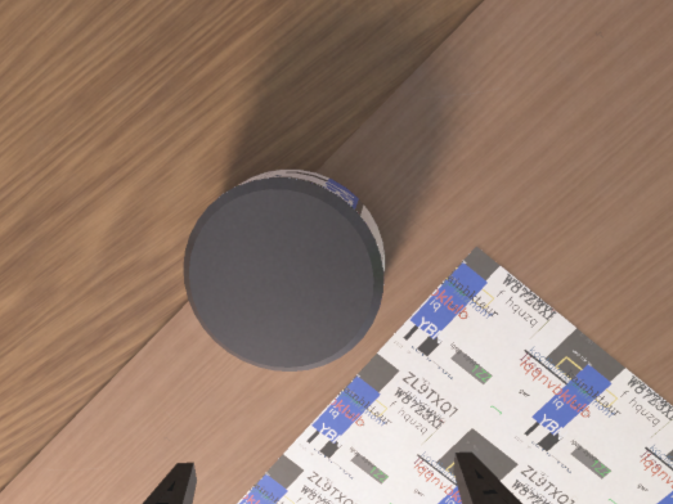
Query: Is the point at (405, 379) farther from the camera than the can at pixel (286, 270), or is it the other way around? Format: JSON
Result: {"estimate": "point at (405, 379)"}
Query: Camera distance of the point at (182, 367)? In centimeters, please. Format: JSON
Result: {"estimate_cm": 28.3}
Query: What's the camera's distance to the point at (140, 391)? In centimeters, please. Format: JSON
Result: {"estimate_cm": 28.9}
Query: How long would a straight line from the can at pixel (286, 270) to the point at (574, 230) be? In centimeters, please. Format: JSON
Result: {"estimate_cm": 12.8}
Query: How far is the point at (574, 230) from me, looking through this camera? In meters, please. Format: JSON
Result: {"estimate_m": 0.246}
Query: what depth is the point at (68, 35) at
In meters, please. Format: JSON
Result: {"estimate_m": 0.246}
